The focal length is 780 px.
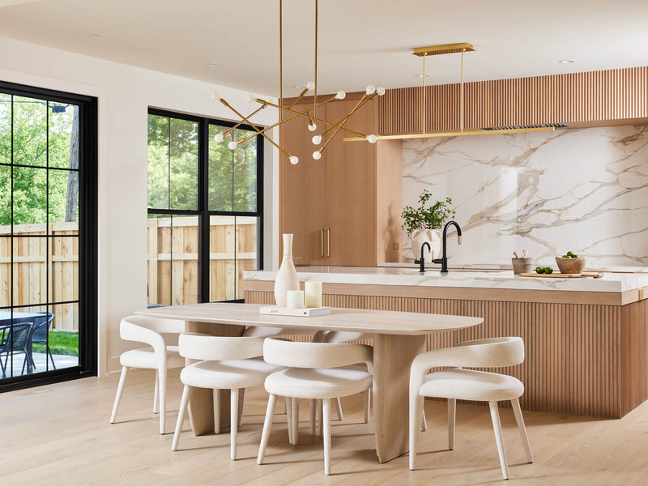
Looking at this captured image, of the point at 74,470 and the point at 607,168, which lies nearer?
the point at 74,470

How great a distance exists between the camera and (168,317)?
4125 mm

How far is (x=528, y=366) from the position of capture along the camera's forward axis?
487 cm

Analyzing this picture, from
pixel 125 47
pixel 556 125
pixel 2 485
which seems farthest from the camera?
pixel 556 125

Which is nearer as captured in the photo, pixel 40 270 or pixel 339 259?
pixel 40 270

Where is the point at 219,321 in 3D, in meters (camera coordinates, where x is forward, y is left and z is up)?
(3.93, 0.52, -0.39)

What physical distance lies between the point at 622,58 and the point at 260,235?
144 inches

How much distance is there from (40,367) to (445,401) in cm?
295

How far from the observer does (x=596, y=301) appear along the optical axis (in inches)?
182

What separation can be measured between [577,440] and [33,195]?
4034 mm

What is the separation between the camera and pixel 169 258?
268 inches

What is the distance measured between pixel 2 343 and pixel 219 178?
8.50ft

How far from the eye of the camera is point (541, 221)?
282 inches

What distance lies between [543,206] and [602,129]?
838 millimetres

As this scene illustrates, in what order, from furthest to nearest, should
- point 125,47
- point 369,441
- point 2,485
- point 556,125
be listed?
1. point 556,125
2. point 125,47
3. point 369,441
4. point 2,485

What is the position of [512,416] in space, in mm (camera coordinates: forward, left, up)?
(4693, -1123, -1036)

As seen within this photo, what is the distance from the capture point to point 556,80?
6642mm

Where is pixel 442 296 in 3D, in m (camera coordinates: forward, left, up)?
(5.11, -0.77, -0.34)

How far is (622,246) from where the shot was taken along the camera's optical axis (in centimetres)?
688

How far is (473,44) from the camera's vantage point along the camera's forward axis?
5.56m

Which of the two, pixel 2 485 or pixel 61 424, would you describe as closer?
pixel 2 485

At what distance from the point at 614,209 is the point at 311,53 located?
121 inches

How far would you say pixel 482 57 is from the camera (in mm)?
5971
